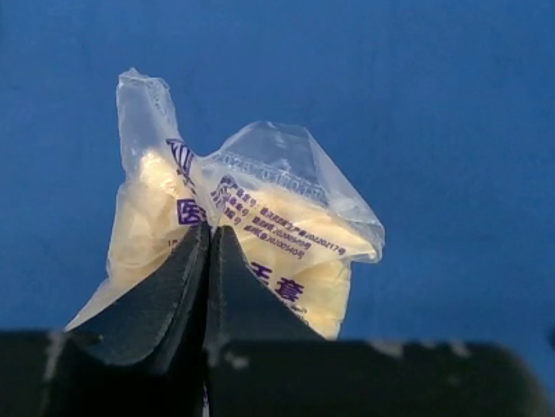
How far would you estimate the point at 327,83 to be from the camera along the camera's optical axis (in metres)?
0.44

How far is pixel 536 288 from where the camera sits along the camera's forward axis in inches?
20.07

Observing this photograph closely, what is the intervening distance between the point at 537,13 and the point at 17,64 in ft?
1.53

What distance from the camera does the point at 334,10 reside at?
0.45 meters

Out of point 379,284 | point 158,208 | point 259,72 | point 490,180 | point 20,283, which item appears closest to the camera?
point 158,208

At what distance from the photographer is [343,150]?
445mm

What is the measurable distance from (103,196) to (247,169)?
0.840ft

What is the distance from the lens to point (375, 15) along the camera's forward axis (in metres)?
0.46

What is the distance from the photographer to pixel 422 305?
1.530ft

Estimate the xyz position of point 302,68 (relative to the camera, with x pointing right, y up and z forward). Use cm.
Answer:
(2.0, 11.2, 43.3)

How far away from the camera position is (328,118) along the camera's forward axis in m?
0.44

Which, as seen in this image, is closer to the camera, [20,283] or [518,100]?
[20,283]

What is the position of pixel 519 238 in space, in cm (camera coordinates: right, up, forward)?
(21.5, -2.6, 50.5)

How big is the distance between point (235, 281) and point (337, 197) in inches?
2.21

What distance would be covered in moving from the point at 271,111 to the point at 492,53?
224mm

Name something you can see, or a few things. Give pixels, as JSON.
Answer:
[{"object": "clear packet", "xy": [270, 215]}]

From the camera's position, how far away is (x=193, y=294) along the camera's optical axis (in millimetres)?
95

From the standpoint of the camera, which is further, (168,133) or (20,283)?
(20,283)
